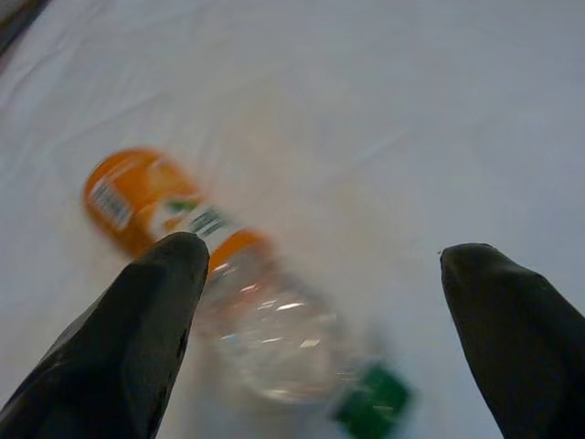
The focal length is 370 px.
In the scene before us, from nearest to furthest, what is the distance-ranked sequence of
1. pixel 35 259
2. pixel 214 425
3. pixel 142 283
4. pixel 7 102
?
pixel 142 283
pixel 214 425
pixel 35 259
pixel 7 102

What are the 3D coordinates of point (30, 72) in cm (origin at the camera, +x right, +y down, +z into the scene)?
(-19.2, -10.8, 26.7)

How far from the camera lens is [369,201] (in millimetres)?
224

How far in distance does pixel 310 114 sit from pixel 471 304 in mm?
197

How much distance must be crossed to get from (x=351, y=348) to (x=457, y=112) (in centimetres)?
18.5

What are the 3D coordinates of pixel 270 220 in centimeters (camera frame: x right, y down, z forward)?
(-1.5, 0.0, 21.4)

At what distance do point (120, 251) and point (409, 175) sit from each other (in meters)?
0.177

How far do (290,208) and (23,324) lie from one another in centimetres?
14.7

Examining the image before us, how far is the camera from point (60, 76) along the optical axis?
267 mm

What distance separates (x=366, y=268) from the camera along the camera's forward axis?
0.659 ft

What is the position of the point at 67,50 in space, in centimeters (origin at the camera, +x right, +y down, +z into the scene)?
(-17.4, -12.9, 28.0)

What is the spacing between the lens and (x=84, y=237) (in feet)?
0.675

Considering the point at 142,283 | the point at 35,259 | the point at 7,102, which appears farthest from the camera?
the point at 7,102

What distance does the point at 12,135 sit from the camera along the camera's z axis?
0.784 ft

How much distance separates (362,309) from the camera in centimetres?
18.8

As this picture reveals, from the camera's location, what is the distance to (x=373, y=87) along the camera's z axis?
0.893 ft

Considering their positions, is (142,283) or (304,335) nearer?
(142,283)

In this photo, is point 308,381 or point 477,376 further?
point 308,381

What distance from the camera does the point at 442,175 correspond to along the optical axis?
234mm

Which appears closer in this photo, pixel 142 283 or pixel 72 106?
pixel 142 283

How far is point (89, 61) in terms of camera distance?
0.905ft

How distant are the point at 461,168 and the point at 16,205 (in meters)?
0.270

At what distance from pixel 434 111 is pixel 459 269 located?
0.658ft
